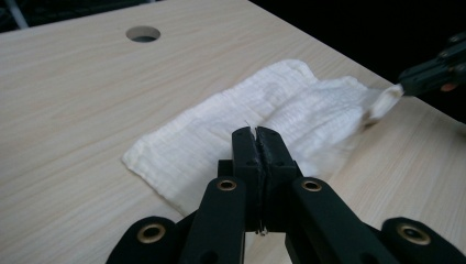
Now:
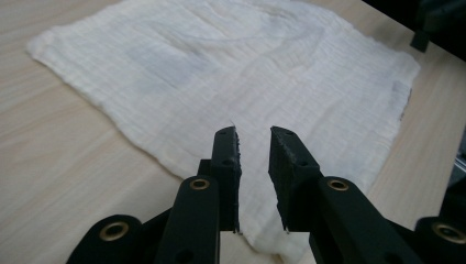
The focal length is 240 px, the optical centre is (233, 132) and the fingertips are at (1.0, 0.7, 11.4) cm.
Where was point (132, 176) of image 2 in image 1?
out of view
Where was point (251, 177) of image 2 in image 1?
out of view
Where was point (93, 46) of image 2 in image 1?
[176, 152]
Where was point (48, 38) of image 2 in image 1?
[140, 148]
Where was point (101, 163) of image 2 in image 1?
out of view
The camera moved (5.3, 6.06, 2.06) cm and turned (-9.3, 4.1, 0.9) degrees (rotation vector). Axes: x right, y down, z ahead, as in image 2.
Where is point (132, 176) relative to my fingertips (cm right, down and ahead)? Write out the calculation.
In image 1: out of view, so can't triangulate
Depth by eye ≈ 16.4 cm
Right of the camera = (x − centre x) × depth / focal length = (132 − 233) × 16.4 / 240 = -6.9 cm
Down from the camera = (y − centre y) × depth / focal length = (176 − 132) × 16.4 / 240 = 3.0 cm
From the fingertips = (right, down, depth) − fingertips = (-6.9, 3.0, 16.4) − (1.0, 0.7, 11.4) = (-7.9, 2.3, 5.0) cm
If I closed now, would that point be between the fingertips? no
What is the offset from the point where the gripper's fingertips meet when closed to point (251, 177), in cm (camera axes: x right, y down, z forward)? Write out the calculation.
In image 1: out of view, so can't triangulate
Depth by eye ≈ 17.9 cm
Right of the camera = (x − centre x) × depth / focal length = (251 − 233) × 17.9 / 240 = 1.3 cm
Down from the camera = (y − centre y) × depth / focal length = (177 − 132) × 17.9 / 240 = 3.4 cm
From the fingertips = (right, down, depth) − fingertips = (1.3, 3.4, 17.9) − (1.0, 0.7, 11.4) = (0.3, 2.7, 6.5) cm
If I closed now, would that point be between the fingertips? no
